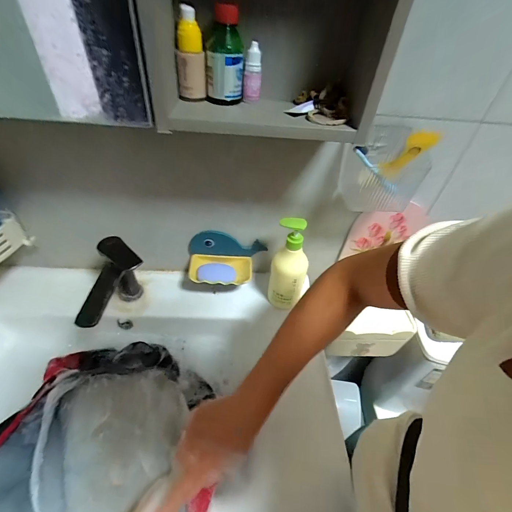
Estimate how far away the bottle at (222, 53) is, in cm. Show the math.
Edges: (224, 2), (224, 105)
Actual span ≈ 12.6 cm
Apparent span = 105 − 2 = 103 px
Focal length ≈ 280 px
Depth = focal length × actual span ÷ apparent span = 280 × 12.6 ÷ 103 = 34.3 cm
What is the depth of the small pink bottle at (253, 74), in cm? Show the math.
Edges: (254, 40), (251, 101)
Actual span ≈ 7.7 cm
Apparent span = √((254 − 251)² + (101 − 40)²) = 61 px
Depth = focal length × actual span ÷ apparent span = 280 × 7.7 ÷ 61 = 35.3 cm
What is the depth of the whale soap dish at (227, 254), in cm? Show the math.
Edges: (188, 250), (267, 250)
Actual span ≈ 16.5 cm
Apparent span = 267 − 188 = 79 px
Depth = focal length × actual span ÷ apparent span = 280 × 16.5 ÷ 79 = 58.5 cm
